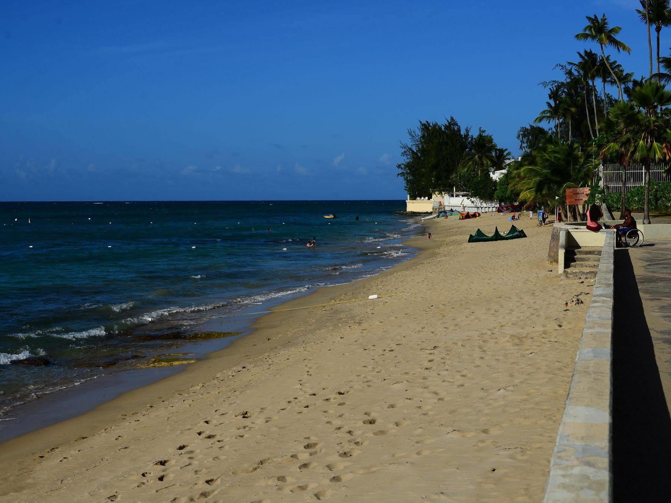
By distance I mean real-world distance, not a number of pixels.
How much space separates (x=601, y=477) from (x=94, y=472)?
5.95 m

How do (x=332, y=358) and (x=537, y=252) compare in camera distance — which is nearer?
(x=332, y=358)

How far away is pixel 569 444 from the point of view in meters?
3.84

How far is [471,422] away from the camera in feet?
20.4

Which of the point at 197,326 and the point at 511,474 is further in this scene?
the point at 197,326

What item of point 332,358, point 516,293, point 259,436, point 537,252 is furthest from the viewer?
point 537,252

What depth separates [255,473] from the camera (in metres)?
5.99

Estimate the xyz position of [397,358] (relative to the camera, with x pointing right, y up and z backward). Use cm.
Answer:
(98, -170, -1009)

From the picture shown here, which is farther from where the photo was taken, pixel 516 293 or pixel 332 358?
pixel 516 293

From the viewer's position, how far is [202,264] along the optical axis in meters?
36.9

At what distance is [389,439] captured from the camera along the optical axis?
620cm

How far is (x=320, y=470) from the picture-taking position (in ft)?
18.8

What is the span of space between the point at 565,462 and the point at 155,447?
552 cm

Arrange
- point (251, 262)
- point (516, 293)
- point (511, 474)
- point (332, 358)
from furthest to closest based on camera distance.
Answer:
point (251, 262)
point (516, 293)
point (332, 358)
point (511, 474)

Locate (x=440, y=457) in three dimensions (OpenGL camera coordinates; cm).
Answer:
(90, -176, -543)

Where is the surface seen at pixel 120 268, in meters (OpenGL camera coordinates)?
(-12.21, -0.95, -36.14)

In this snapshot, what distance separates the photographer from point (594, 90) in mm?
56848

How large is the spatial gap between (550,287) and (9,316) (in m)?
17.2

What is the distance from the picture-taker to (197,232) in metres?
76.2

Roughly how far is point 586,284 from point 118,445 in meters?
11.1

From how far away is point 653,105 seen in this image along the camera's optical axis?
90.7ft

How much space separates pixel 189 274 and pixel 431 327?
21.6m

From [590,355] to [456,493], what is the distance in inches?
84.1
